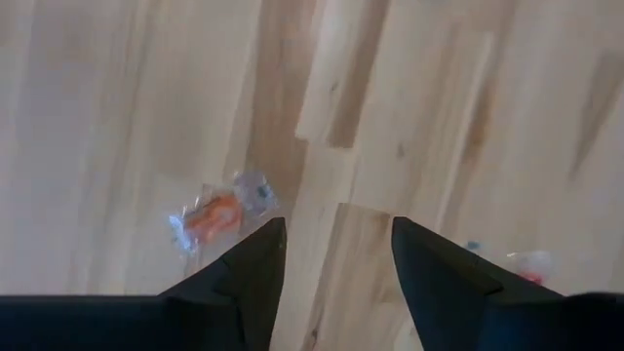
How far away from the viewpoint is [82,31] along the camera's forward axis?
20.1 centimetres

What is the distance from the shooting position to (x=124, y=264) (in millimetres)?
222

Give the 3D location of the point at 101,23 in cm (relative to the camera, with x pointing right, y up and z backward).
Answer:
(-13.7, 10.0, -20.2)

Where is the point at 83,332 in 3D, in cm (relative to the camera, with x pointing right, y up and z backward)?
(-2.6, -1.8, -3.6)

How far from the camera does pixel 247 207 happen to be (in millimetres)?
229

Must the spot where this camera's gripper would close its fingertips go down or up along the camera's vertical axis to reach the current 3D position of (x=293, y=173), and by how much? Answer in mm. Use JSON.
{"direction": "up", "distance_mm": 23}

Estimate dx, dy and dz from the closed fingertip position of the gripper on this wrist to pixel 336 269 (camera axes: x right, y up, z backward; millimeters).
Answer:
(8, -52, -136)

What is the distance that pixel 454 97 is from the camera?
0.242 meters

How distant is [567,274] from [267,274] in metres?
0.315

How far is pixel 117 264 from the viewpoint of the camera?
221 mm

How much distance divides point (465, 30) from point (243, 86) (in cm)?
17.2

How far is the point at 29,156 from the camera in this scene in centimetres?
20.5

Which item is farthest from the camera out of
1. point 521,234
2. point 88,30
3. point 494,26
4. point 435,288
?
point 521,234

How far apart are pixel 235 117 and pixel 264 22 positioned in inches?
2.67

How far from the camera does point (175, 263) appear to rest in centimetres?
22.6

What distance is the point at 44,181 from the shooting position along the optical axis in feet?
0.682

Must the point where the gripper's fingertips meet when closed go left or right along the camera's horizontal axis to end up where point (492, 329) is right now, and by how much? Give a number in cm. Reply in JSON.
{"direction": "right", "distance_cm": 2.2}

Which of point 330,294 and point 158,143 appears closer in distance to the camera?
point 158,143

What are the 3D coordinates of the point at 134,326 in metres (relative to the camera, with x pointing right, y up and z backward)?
(-0.020, -0.017, -0.035)

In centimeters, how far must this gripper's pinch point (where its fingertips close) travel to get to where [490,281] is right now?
5.3

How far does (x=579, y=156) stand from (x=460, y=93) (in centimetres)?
12.3

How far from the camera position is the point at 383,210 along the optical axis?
0.245 metres

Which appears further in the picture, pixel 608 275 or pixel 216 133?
pixel 608 275

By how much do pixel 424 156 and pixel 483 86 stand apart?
7.2cm

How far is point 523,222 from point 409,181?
0.361 feet

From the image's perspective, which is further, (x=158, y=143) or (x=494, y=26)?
(x=494, y=26)

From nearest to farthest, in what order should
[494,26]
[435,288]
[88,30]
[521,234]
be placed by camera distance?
[435,288] → [88,30] → [494,26] → [521,234]
